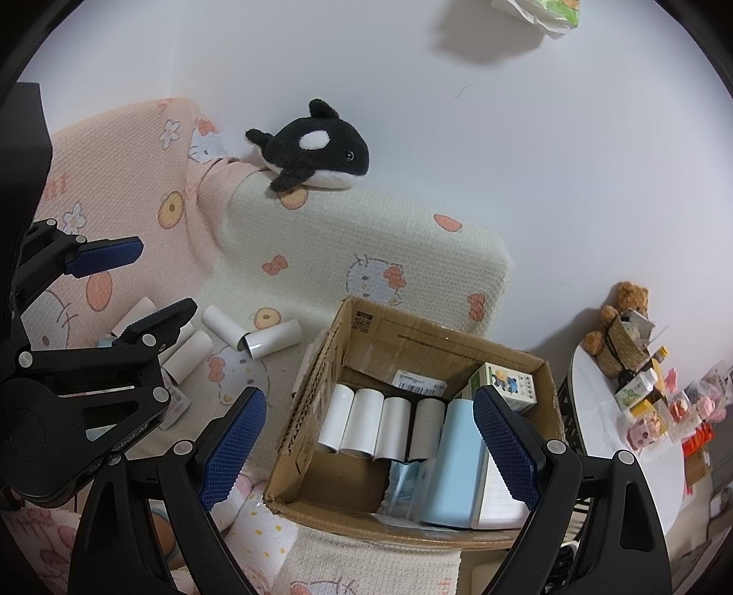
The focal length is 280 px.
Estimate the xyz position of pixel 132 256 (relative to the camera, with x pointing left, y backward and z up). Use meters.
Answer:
(0.146, -0.127, 0.032)

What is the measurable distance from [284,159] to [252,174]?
0.09 meters

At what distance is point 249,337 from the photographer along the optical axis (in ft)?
1.45

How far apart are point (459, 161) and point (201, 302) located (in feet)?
1.89

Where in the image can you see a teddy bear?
(628, 301)

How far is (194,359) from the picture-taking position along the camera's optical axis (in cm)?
40.9

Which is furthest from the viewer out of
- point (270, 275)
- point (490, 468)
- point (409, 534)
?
point (270, 275)

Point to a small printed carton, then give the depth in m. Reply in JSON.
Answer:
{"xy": [509, 385], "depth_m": 0.320}

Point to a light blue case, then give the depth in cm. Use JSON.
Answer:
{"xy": [458, 462], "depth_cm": 26.4}

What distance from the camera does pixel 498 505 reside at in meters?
0.22

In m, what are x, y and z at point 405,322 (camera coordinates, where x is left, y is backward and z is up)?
(-0.045, -0.340, -0.018)

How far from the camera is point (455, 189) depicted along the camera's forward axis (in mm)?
489

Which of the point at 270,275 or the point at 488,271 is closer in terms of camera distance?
the point at 488,271

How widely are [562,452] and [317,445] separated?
0.33 metres

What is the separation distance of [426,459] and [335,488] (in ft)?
0.42

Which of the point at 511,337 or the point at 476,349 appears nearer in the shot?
the point at 476,349

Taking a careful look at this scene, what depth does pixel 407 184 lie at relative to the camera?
0.50 metres

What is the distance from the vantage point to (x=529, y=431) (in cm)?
8.0

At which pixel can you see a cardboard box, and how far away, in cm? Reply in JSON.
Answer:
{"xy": [312, 389], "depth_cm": 23.8}

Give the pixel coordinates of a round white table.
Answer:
[609, 440]

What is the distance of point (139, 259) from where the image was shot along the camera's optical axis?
0.38m

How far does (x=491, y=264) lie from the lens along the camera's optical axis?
17.44 inches
